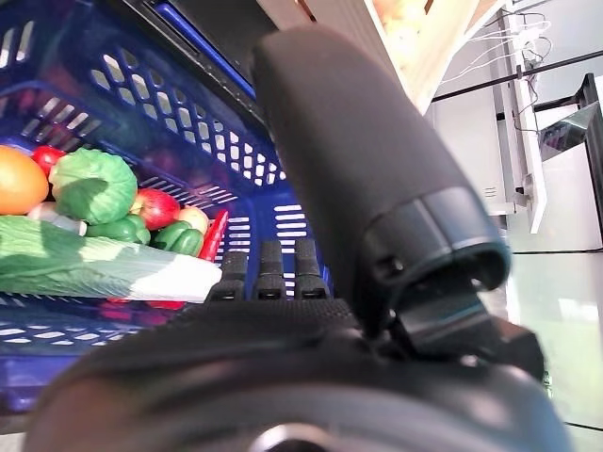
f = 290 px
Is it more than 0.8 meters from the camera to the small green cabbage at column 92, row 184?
no

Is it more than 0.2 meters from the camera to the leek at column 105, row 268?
yes

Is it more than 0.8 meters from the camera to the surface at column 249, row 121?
no

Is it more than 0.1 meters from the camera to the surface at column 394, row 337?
no

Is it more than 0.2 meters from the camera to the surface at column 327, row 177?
no

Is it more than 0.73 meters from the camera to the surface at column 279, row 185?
no

